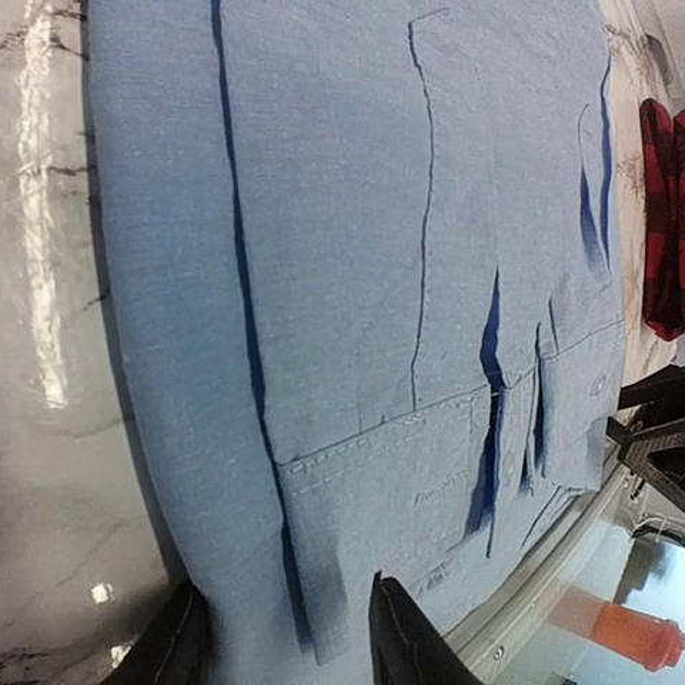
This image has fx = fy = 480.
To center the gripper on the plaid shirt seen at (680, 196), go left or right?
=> right
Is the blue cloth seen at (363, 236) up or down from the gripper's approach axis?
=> up
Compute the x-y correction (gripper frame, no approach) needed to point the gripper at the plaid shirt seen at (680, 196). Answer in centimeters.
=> 31.4 centimeters to the right; 8.3 centimeters up
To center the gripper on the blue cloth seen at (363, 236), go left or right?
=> right
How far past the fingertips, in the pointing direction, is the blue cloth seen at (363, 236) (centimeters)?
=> approximately 4.5 centimeters
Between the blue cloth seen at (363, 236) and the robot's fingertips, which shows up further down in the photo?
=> the robot's fingertips
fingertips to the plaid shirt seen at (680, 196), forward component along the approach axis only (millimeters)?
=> approximately 245 millimeters
